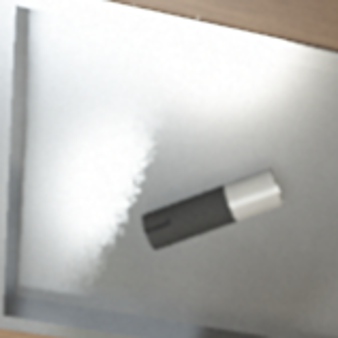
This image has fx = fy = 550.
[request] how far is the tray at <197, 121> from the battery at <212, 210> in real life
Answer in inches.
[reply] 1.3 inches
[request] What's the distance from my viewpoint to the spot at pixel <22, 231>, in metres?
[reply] Around 0.215 metres.
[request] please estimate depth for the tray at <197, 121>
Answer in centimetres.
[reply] It's about 19.7 centimetres away.
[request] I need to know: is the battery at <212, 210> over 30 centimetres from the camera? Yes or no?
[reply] no
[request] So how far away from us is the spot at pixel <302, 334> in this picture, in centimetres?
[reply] About 22.0 centimetres.
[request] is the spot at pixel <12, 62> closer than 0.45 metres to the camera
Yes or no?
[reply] yes
